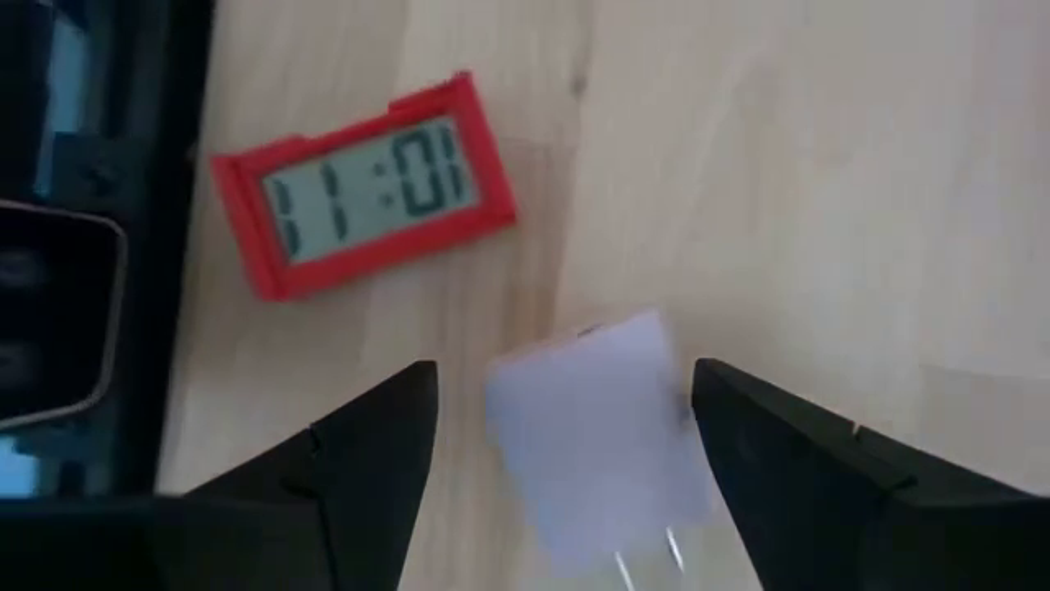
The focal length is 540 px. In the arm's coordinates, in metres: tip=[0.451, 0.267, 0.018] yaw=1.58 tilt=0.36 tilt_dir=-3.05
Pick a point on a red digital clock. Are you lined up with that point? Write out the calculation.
Red digital clock: at (365, 184)
Spot straight below the gripper: (574, 382)
Error right in the image ~ -0.048 m
Error up in the image ~ 0.042 m
Image right, in the arm's axes = (cos(yaw), sin(yaw)) = (cos(1.58), sin(1.58)) = (-0.009, 1.000)
Image up, in the arm's axes = (-sin(yaw), cos(yaw)) = (-1.000, -0.009)
Move = error right * image right + error up * image up = -0.048 * (-0.009, 1.000) + 0.042 * (-1.000, -0.009) = (-0.042, -0.048) m
Target = tip + move = (0.451, 0.267) + (-0.042, -0.048) = (0.409, 0.219) m
Length of the move = sqrt((-0.042)**2 + (-0.048)**2) = 0.064 m
Lined up (within 0.02 m)? 0.064 >= 0.02, so no
